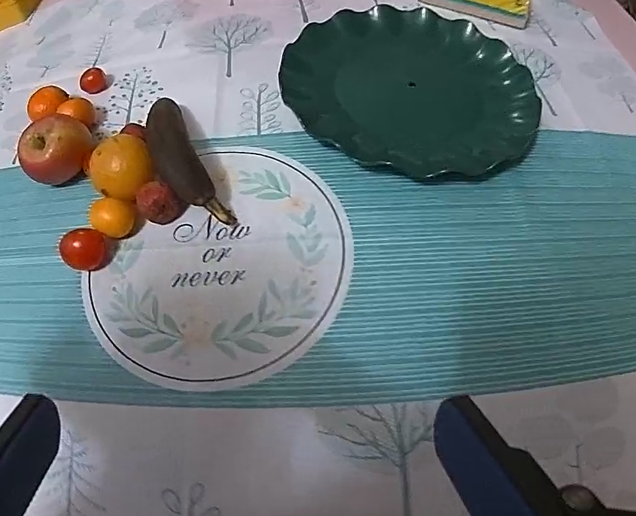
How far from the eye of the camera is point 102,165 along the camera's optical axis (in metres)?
0.322

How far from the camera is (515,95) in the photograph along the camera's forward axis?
0.389 metres

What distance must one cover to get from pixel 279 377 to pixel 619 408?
9.67 inches

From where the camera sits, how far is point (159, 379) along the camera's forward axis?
28.5 cm

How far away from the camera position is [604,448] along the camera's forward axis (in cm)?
25.3

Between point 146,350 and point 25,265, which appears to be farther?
point 25,265

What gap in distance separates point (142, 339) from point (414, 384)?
7.31 inches

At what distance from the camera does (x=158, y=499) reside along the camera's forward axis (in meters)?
0.245

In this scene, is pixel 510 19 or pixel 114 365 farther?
pixel 510 19

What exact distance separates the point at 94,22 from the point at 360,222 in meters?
0.482

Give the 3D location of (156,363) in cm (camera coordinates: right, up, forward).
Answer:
(-10.8, -7.2, 29.0)

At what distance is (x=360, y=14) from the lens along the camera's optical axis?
17.59 inches

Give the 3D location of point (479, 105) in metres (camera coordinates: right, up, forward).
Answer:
(0.154, 0.140, 0.395)

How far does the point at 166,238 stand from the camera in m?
0.339

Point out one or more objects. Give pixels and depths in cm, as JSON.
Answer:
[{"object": "red apple", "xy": [53, 150], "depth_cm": 33.2}, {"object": "dark blackened banana", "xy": [180, 166], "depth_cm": 32.6}, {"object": "empty dark green scalloped plate", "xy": [410, 95], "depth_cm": 40.3}]

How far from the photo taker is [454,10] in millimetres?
493

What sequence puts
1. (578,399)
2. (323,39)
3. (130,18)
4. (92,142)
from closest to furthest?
(578,399), (92,142), (323,39), (130,18)

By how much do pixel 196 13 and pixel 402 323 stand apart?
0.457 metres
